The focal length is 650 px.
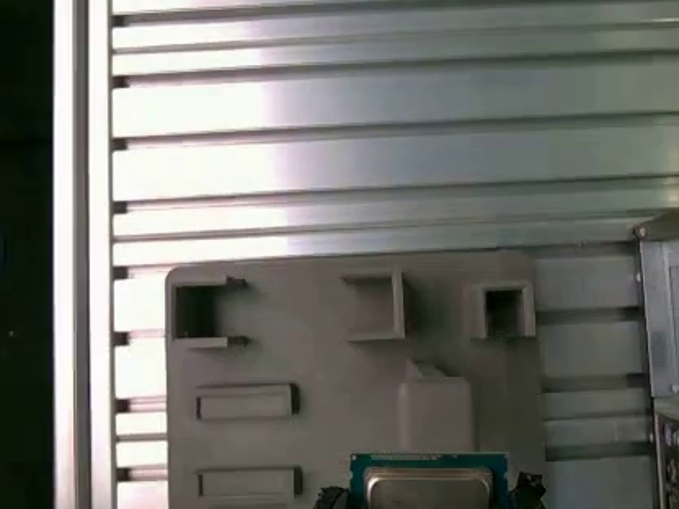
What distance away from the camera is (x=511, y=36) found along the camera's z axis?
1.312 feet

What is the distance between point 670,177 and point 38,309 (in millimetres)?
1214

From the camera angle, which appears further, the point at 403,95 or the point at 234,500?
the point at 403,95

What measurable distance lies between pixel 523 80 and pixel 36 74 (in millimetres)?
1216

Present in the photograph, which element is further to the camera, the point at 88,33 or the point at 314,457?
the point at 88,33

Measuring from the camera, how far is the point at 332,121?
0.404m

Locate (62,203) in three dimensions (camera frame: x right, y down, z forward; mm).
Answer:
(-170, -32, 411)

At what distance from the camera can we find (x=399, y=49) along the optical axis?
0.405m

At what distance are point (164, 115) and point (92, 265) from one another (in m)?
0.103

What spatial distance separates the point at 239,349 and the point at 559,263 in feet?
0.650

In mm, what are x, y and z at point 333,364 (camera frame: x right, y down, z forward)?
(-3, 64, 380)

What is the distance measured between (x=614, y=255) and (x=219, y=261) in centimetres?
24.0

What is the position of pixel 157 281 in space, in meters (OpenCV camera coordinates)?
(-0.110, 0.016, 0.403)

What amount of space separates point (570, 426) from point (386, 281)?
140 mm

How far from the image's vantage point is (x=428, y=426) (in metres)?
0.236

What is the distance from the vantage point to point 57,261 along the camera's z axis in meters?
0.408

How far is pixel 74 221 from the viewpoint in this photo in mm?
409

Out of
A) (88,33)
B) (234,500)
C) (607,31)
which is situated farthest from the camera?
(88,33)

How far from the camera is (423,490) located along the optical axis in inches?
5.83

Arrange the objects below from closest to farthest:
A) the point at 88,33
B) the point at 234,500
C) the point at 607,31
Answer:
1. the point at 234,500
2. the point at 607,31
3. the point at 88,33

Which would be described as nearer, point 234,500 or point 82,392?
point 234,500

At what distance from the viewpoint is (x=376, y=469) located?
15.1 centimetres

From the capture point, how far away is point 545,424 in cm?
37.3
